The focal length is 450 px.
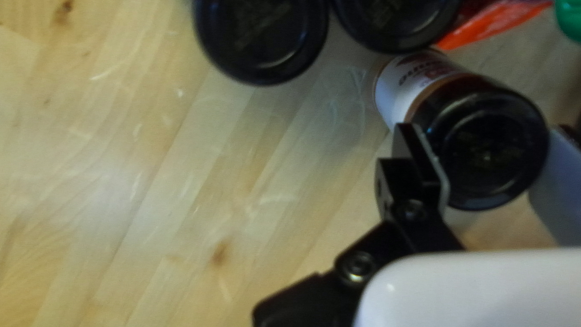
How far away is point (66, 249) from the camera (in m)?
0.300

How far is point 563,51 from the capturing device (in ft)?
0.844

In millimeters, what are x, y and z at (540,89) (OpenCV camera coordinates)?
(152, -45, 266)

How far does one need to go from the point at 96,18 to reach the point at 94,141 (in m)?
0.072

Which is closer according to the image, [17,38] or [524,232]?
[17,38]

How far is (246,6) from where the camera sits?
14.1cm

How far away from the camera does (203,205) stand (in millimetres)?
291

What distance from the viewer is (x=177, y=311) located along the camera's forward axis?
323 millimetres

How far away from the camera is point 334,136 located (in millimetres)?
275

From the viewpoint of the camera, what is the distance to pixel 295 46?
147 mm

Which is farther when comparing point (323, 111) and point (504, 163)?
point (323, 111)

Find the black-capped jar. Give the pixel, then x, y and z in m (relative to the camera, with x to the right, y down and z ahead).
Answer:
(466, 138), at (0.059, -0.009, 0.148)

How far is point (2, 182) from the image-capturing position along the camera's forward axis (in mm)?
280

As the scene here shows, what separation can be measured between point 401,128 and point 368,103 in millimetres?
109

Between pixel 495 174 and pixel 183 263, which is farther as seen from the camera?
pixel 183 263

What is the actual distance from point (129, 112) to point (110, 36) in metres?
0.044

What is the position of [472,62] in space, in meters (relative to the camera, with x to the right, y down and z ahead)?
(0.107, -0.059, 0.259)
